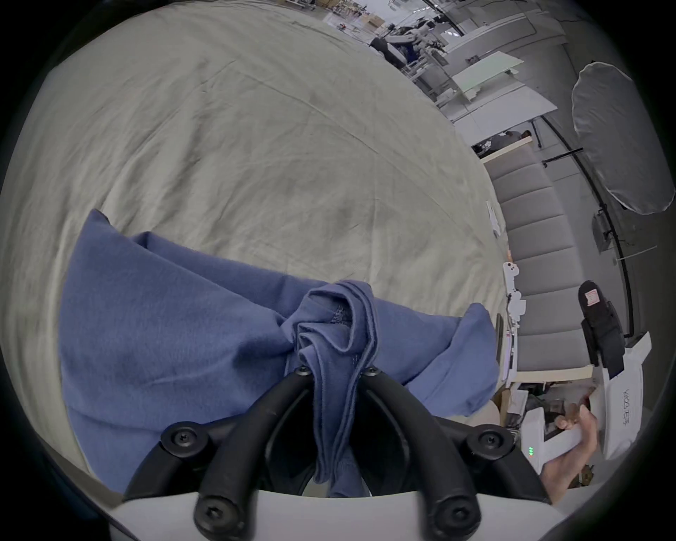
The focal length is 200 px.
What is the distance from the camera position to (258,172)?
0.126 metres

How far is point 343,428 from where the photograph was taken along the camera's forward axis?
81mm

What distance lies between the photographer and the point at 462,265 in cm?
30.1

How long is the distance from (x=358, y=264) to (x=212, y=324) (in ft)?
0.377

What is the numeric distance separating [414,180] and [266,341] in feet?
0.900

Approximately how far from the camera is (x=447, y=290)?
250 millimetres

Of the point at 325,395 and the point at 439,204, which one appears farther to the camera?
the point at 439,204

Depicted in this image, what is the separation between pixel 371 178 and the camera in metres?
0.198

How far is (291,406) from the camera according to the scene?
6.5cm

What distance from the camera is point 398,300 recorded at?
0.184 metres

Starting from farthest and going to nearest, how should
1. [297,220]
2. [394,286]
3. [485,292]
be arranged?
[485,292] > [394,286] > [297,220]

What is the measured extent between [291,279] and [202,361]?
7.1 cm

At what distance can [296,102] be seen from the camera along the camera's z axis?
162 mm

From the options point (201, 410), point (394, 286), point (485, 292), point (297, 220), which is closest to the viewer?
point (201, 410)

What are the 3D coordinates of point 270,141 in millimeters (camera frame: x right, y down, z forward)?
(-55, -106, 136)

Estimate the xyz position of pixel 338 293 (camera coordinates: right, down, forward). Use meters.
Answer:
(0.000, 0.012, 0.112)

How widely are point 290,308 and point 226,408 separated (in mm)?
69

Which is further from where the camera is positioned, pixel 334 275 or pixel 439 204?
pixel 439 204

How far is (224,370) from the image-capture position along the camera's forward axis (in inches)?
3.31

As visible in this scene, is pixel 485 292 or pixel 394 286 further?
pixel 485 292

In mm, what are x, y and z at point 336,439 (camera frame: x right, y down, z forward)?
(-1, 87, 80)

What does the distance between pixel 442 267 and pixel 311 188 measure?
0.202 m

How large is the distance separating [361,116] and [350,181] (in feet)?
0.458
